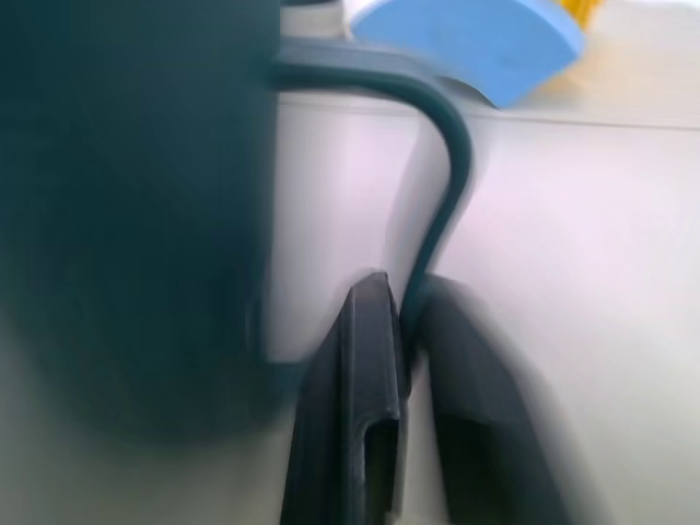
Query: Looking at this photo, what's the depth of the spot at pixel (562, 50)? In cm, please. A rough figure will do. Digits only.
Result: 21
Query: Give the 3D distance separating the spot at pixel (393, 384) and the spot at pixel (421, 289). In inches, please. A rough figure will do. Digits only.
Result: 1
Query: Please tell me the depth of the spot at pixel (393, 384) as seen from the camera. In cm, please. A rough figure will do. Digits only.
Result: 6
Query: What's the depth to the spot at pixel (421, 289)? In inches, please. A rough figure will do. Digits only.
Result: 3
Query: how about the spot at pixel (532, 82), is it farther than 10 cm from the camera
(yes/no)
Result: Yes.
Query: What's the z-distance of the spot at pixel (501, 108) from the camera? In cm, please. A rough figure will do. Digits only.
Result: 24
